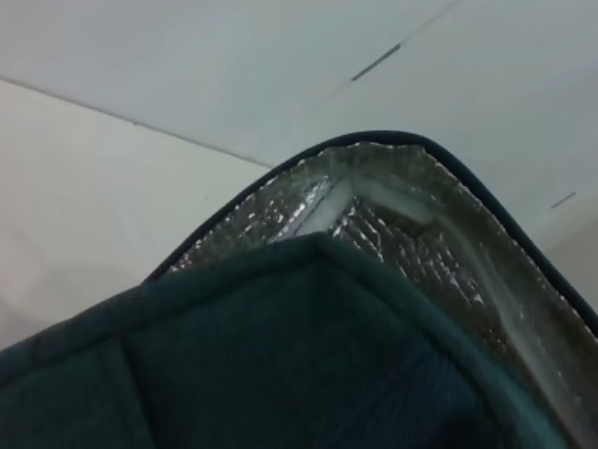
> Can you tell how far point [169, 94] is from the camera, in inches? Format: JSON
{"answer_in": 21.4}
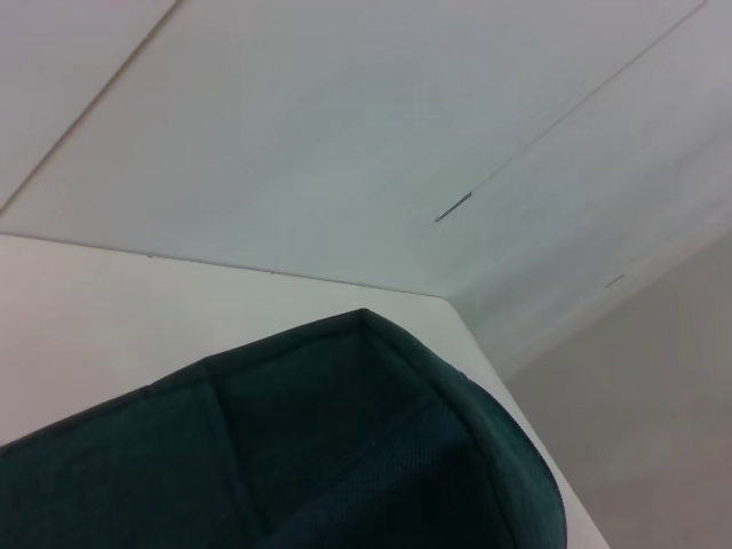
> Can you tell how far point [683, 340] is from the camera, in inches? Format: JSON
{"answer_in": 54.3}
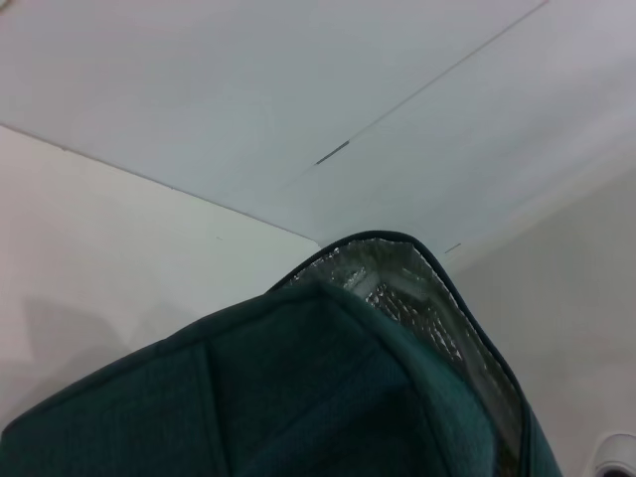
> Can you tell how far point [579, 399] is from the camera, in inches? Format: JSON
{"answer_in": 52.6}
